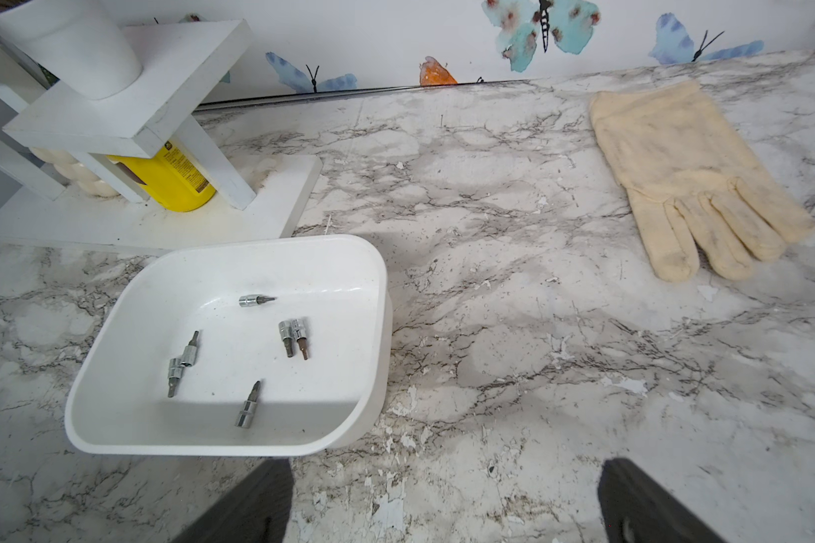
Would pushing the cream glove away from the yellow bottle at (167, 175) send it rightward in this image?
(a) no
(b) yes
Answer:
(b) yes
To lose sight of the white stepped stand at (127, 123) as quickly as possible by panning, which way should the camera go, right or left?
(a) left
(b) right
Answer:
(b) right
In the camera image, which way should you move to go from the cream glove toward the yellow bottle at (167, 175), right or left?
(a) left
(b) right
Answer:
(a) left
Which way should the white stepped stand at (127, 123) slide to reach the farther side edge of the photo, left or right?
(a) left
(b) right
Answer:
(b) right
